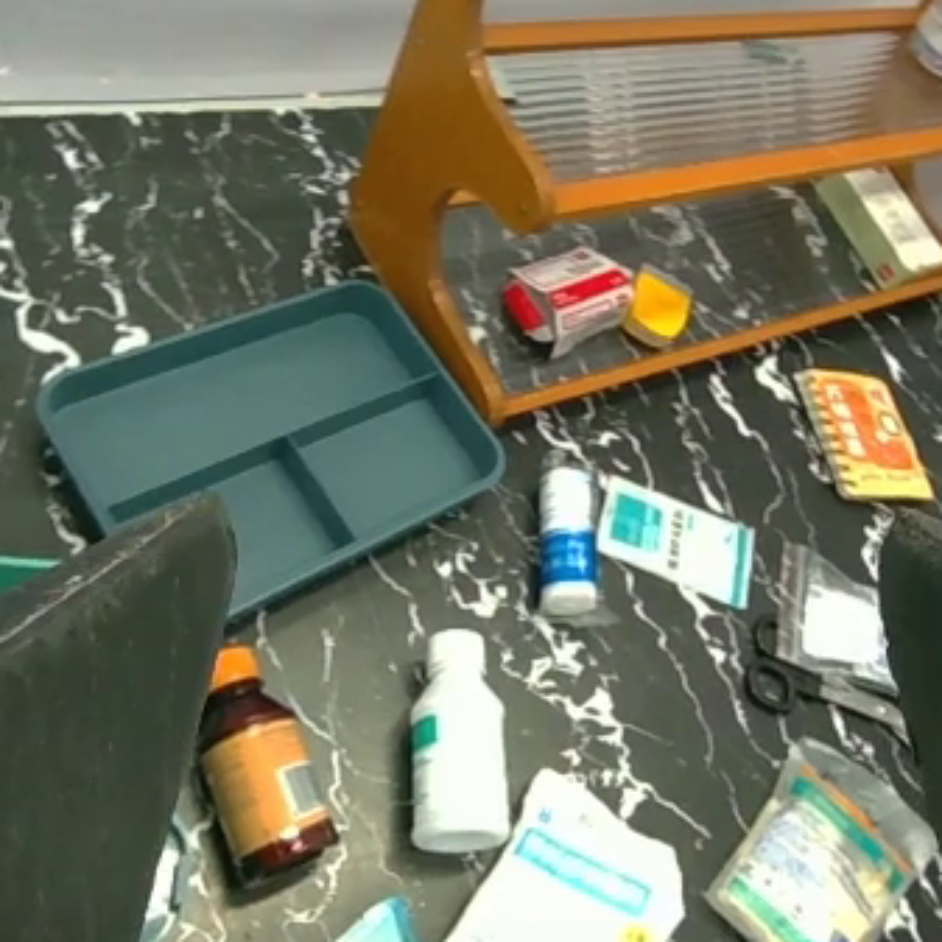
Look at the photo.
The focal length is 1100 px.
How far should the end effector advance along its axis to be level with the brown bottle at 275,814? Around 76 millimetres.
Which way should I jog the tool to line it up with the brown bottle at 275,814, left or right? Left.
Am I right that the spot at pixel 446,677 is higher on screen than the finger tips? No.
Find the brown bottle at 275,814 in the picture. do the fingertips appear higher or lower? Higher.
